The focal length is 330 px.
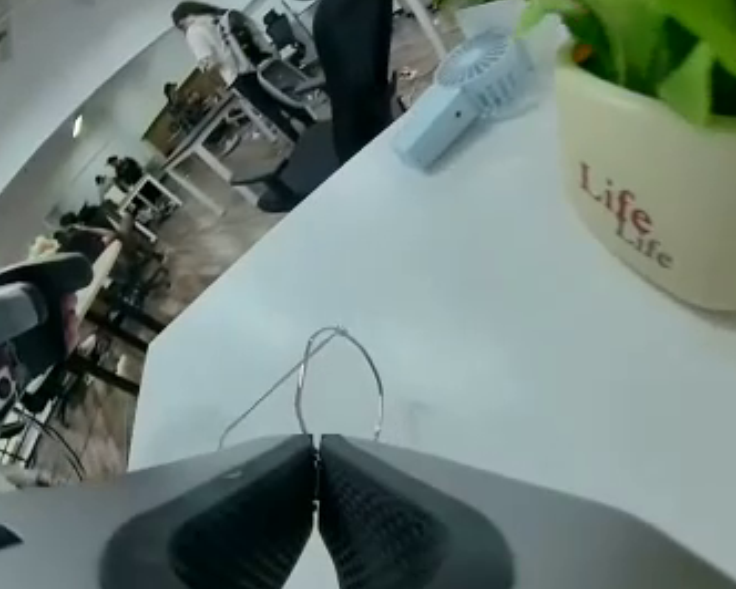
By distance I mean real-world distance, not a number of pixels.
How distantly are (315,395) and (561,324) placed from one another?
0.459 feet

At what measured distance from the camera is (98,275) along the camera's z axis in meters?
1.391

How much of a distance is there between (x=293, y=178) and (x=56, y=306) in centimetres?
112.7

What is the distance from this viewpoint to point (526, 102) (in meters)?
0.229

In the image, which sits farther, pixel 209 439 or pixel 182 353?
pixel 182 353

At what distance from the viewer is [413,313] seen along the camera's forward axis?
0.633 ft

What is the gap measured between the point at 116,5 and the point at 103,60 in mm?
851

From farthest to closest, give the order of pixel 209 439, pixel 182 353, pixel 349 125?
1. pixel 349 125
2. pixel 182 353
3. pixel 209 439

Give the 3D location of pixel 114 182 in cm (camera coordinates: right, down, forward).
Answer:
(-381.9, -170.0, 408.7)

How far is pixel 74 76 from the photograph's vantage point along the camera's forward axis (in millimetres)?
3076

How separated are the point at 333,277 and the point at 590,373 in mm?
178

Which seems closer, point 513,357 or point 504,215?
point 513,357

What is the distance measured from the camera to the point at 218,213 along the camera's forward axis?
3.266 meters

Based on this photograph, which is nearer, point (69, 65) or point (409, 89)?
point (409, 89)

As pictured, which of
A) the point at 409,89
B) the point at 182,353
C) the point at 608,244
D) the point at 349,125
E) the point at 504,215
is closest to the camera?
the point at 608,244

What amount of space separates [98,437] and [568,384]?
338.3 centimetres

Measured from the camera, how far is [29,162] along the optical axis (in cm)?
319.2

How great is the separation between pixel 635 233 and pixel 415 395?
0.120 meters

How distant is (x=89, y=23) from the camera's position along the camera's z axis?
9.429ft

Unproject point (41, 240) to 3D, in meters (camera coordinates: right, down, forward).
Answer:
(-1.637, -0.264, 1.221)

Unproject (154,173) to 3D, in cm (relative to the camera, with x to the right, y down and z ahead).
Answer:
(-333.3, -190.7, 445.1)

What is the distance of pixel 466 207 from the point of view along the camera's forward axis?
0.694ft

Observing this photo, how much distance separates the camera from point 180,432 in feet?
0.843
